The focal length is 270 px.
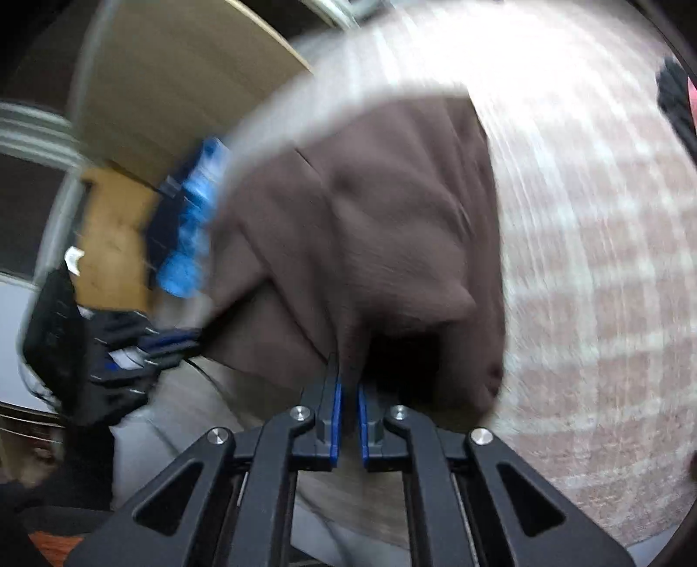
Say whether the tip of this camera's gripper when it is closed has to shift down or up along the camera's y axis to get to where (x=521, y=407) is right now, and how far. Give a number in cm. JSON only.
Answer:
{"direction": "down", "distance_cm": 3.7}

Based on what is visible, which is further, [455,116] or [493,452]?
[455,116]

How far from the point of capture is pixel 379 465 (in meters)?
0.07

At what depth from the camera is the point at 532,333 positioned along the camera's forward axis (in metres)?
0.14

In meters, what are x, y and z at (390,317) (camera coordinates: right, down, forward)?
(0.016, 0.011, 0.102)

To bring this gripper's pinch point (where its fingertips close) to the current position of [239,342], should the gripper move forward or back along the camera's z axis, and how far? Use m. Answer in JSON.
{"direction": "forward", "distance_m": 0.058}

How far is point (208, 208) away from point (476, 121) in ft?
1.31

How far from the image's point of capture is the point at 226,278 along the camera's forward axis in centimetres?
19.3

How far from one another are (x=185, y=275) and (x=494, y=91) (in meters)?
0.46

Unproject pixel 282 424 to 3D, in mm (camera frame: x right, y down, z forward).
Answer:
(-19, 40, 70)

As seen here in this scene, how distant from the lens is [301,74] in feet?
1.04

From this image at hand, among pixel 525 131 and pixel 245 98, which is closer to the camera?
pixel 525 131

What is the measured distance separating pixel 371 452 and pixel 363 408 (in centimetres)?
2.0

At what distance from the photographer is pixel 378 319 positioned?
105 mm

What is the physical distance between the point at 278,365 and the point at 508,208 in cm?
19.0

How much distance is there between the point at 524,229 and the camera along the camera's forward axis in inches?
5.81

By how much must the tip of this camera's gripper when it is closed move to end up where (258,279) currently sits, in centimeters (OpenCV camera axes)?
(-6.4, -4.4, 5.3)

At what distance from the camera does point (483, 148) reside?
0.499 ft

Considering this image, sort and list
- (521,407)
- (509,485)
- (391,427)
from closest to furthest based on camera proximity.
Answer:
1. (509,485)
2. (391,427)
3. (521,407)

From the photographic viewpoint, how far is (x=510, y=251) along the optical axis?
15.3 centimetres

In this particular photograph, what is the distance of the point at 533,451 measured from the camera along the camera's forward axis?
0.12 metres

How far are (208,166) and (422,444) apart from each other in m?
0.52

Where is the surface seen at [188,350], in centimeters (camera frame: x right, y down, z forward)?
(-12.5, 4.8, 18.2)

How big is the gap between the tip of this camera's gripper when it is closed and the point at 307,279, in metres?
0.06

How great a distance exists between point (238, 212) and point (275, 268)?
6.2 cm

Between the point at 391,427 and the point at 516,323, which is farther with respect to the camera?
the point at 516,323

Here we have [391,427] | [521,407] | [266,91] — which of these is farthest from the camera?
[266,91]
